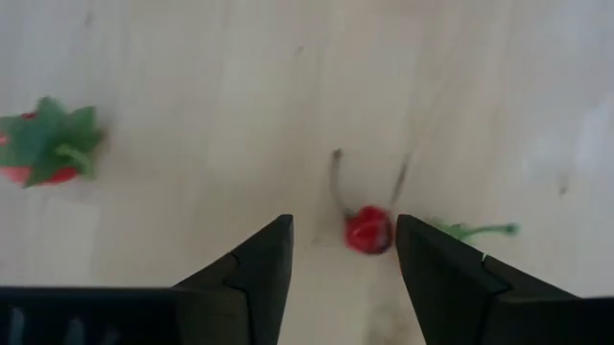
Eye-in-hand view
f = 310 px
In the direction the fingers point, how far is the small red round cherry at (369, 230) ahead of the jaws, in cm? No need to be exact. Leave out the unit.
4
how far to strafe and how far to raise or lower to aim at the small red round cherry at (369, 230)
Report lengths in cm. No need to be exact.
right: 2 and down: 2
